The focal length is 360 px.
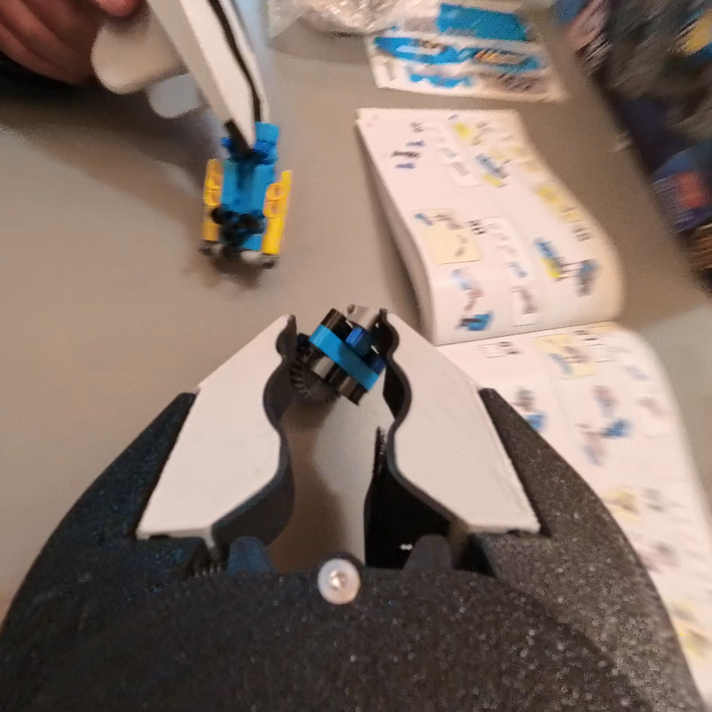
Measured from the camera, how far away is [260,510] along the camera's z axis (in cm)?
6.8

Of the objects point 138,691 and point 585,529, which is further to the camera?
point 585,529

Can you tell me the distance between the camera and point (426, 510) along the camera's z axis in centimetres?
6.8

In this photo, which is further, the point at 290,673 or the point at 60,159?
the point at 60,159

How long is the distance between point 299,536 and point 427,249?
15.5 cm

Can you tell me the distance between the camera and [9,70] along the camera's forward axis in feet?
0.604

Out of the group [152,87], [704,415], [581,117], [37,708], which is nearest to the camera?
[37,708]

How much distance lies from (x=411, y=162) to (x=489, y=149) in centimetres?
6.7

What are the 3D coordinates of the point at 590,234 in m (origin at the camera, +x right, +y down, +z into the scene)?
(0.145, -0.075, 0.227)

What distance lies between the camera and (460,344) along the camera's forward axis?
0.663ft

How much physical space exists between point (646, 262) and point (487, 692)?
31.0cm

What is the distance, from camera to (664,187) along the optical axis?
28.3 centimetres

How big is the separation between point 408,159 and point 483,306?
0.374 feet

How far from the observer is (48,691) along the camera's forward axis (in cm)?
4.1

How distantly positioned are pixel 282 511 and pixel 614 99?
41.8cm

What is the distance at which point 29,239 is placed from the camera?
0.565 ft

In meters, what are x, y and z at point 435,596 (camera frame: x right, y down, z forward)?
(0.011, 0.033, 0.050)

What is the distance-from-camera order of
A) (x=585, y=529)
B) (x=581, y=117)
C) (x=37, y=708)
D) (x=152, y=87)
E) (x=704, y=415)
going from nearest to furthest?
(x=37, y=708) → (x=585, y=529) → (x=152, y=87) → (x=704, y=415) → (x=581, y=117)

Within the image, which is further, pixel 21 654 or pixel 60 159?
pixel 60 159

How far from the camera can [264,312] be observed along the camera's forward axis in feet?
0.613

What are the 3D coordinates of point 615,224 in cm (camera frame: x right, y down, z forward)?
(19.0, -9.6, 26.9)

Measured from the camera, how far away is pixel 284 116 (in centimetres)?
23.9

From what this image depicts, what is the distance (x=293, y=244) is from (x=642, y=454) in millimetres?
222
